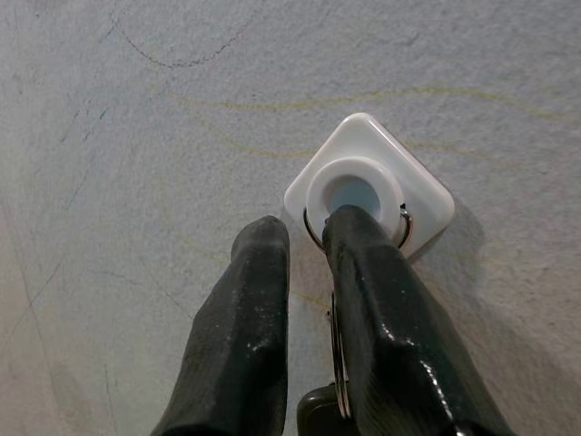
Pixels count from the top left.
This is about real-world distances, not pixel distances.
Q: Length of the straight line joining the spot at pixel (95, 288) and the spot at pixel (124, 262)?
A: The distance is about 38 millimeters.
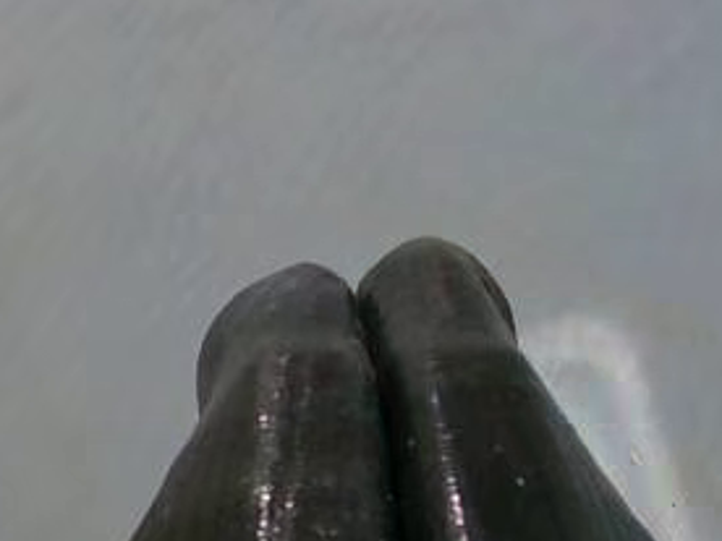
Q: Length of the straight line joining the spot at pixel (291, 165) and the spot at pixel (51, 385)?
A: The distance is about 53 millimeters.
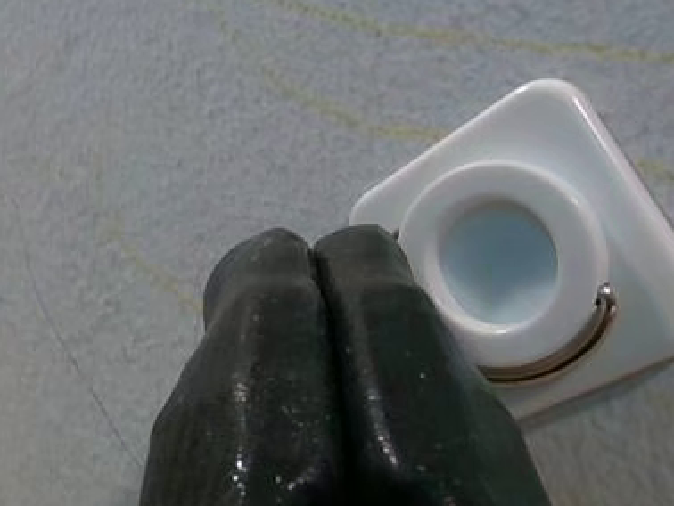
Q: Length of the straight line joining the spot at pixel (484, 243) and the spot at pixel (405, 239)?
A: The distance is about 11 millimeters.
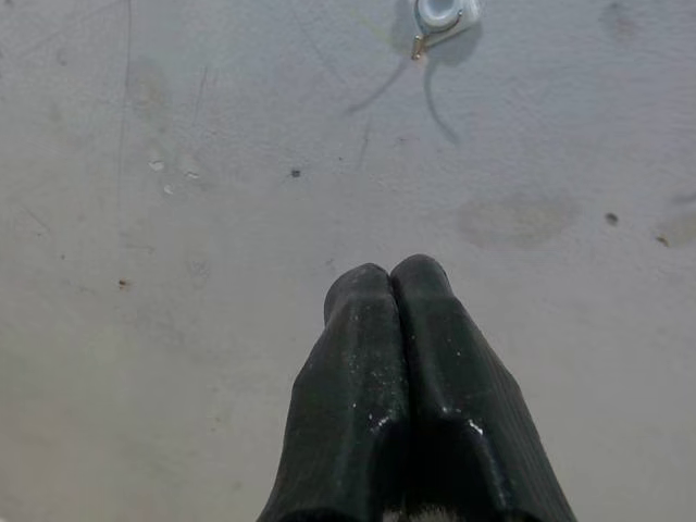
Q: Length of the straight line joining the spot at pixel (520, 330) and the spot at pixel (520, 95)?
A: The distance is about 187 millimeters.
